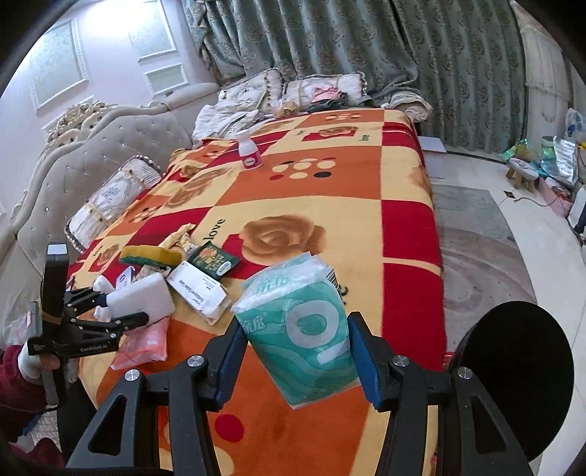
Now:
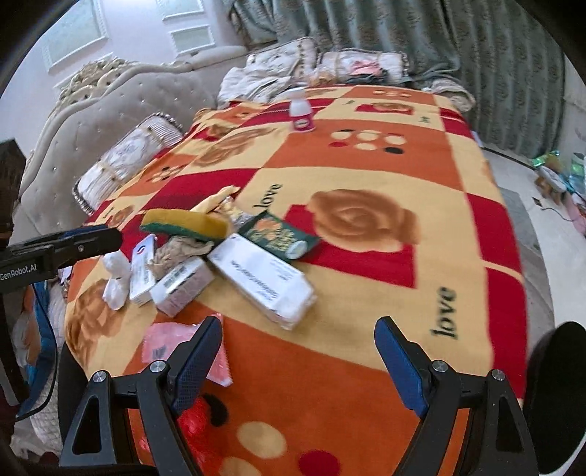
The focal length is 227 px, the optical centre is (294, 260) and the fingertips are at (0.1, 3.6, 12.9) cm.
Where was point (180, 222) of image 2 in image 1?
[146, 254]
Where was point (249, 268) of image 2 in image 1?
[189, 284]
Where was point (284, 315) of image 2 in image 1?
[207, 313]
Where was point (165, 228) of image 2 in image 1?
[136, 260]
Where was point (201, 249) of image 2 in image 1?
[163, 274]
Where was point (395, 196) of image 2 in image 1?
[311, 216]
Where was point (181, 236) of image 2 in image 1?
[148, 265]
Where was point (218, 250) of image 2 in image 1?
[173, 273]
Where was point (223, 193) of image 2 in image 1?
[182, 230]
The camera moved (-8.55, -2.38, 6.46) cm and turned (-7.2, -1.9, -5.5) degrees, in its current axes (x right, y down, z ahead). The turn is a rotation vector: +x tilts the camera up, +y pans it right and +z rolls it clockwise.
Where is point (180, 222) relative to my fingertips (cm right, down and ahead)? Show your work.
In image 1: (146, 254)
Lens distortion: too large to triangulate
Depth by eye ≈ 21.7 cm
Right of the camera ≈ -12.1 cm
Down from the camera ≈ -4.0 cm
Offset = (right, down, depth) − fingertips = (-12.1, -4.0, 21.7) − (0.1, 3.6, 12.9) = (-12.2, -7.6, 8.8) cm
Is that point where the fingertips would close? no
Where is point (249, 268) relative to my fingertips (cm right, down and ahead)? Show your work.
In image 1: (189, 284)
Lens distortion: too large to triangulate
Depth by eye ≈ 21.0 cm
Right of the camera = (x − centre x) × depth / focal length = (249 − 294) × 21.0 / 227 = -4.2 cm
Down from the camera = (y − centre y) × depth / focal length = (268 − 260) × 21.0 / 227 = 0.7 cm
Offset = (right, down, depth) − fingertips = (-4.2, 0.7, 21.0) − (0.1, 3.6, 12.9) = (-4.3, -2.9, 8.1) cm
Is that point where the fingertips would close? no
